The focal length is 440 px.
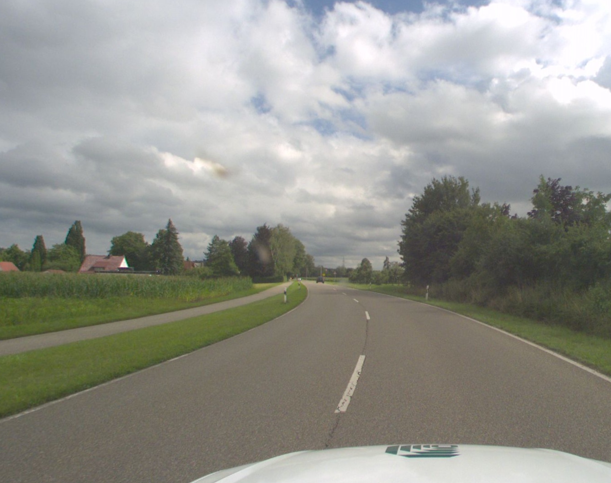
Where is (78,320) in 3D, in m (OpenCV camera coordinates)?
(-8.04, 2.96, 18.97)

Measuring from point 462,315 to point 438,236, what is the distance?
19.1 meters

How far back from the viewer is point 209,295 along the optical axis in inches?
1481

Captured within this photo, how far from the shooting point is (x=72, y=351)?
456 inches

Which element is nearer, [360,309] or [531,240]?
[531,240]

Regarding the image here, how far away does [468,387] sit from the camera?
571 centimetres

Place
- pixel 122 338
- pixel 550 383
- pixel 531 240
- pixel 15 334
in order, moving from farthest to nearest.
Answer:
pixel 531 240 > pixel 15 334 > pixel 122 338 > pixel 550 383

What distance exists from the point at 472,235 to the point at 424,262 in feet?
33.2

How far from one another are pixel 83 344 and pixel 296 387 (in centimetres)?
794

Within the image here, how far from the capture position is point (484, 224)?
26208 mm

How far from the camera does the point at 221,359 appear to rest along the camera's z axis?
373 inches

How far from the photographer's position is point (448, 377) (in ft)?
21.0

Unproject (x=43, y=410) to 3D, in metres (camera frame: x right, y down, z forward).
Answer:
(-3.10, 2.09, 6.34)

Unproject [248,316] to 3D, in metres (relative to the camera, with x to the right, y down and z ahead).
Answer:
(-2.13, 3.11, 19.40)

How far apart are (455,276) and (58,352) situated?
84.3 ft

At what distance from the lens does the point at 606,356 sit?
6.96 meters

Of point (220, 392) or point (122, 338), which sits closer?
point (220, 392)

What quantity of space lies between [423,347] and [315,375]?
327cm

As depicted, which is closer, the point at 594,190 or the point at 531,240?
the point at 531,240

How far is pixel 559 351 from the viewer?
25.2 ft

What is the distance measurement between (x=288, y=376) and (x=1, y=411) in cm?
345

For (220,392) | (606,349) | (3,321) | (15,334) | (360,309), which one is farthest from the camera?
(360,309)

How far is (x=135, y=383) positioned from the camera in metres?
7.68
